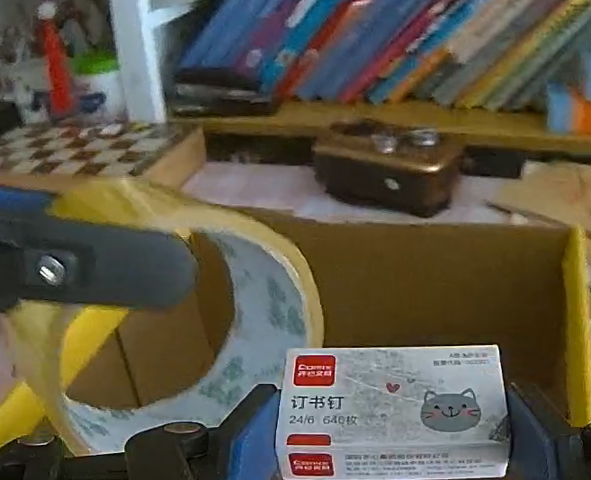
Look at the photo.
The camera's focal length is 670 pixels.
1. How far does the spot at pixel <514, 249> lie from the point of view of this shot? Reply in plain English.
Relative to the camera, the spot at pixel <514, 249> sits at a depth of 13.9 in.
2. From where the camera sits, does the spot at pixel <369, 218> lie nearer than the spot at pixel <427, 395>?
no
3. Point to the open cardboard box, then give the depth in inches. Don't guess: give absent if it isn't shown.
<458, 280>, 14.7 in
